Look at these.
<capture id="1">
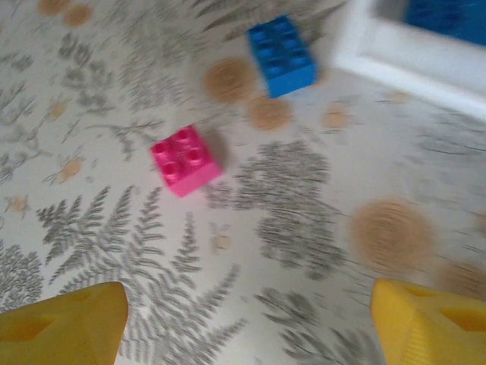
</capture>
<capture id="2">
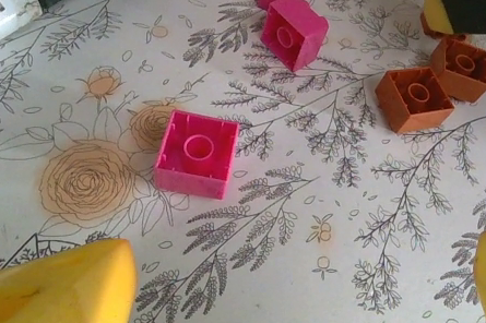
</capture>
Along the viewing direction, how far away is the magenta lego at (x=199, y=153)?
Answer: 191 mm
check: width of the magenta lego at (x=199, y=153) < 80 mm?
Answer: yes
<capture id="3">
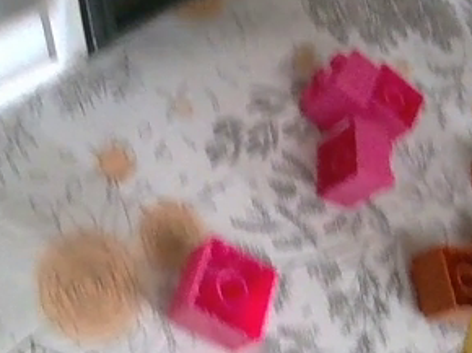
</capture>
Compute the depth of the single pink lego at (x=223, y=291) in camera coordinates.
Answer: 240 mm
